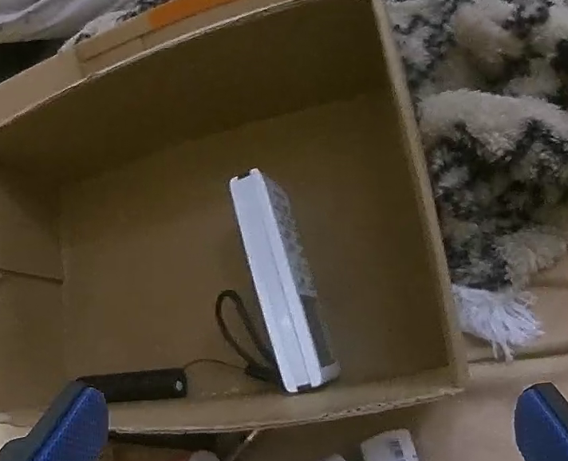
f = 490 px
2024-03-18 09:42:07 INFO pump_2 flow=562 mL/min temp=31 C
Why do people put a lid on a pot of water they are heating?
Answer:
A lid keeps heat and steam in, so the water boils sooner.
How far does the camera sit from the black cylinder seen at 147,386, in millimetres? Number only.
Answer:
302
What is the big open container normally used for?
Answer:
It is normally used for storing, packing or carrying things.
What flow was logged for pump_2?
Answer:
The logged flow for pump_2 was 562 mL/min.
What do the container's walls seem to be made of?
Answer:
Brown cardboard
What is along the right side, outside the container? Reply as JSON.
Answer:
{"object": "fuzzy black-and-white fabric with a fringe"}
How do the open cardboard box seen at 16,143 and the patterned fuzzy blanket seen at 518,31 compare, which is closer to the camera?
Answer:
patterned fuzzy blanket
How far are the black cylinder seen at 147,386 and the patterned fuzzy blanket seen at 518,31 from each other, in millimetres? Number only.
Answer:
324
